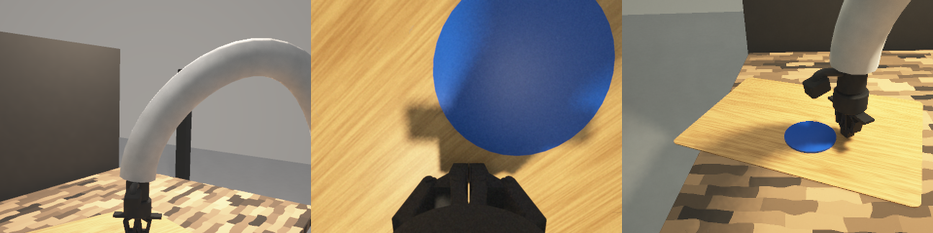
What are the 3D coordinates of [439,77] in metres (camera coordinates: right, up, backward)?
(-0.015, 0.022, -0.103)

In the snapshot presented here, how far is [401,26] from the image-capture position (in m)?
0.101

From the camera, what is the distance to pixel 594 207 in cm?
12.7

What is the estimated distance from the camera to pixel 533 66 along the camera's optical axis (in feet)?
0.330

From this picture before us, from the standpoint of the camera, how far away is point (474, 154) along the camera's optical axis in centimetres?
11.9

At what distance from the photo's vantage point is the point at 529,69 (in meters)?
0.101

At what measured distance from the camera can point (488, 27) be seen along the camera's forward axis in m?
0.096

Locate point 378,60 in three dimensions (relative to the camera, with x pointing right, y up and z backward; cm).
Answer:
(-5.0, 3.2, -10.5)

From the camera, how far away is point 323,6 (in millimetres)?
99

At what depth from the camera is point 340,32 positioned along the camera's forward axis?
0.102 m

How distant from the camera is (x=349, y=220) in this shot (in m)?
0.134
